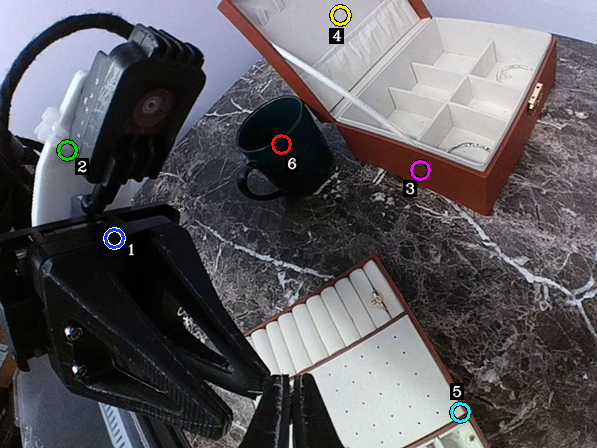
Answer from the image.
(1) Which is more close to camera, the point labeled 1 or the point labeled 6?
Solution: the point labeled 1
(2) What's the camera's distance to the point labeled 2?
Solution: 10.0 cm
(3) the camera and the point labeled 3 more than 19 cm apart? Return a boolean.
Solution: true
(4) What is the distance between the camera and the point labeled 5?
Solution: 16.7 cm
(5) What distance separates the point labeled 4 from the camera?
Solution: 30.9 cm
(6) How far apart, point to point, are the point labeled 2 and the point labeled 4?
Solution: 32.9 cm
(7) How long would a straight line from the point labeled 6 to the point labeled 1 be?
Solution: 22.4 cm
